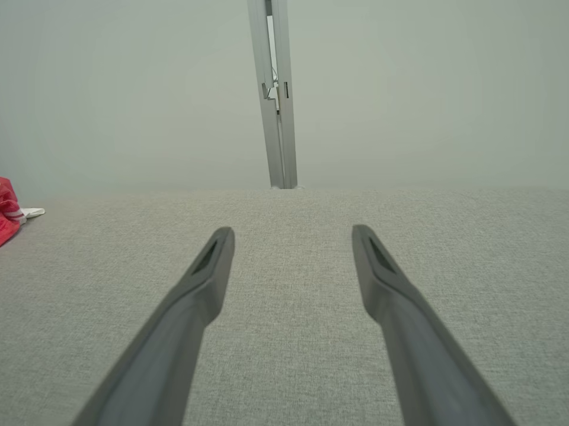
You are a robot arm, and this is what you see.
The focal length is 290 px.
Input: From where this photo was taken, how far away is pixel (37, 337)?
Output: ~24.8cm
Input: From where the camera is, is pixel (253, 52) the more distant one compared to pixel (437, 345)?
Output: yes
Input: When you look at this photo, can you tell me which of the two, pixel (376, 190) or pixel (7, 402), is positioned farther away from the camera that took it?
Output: pixel (376, 190)
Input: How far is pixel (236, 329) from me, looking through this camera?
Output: ~23.8cm
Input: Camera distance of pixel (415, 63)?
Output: ~61.8cm
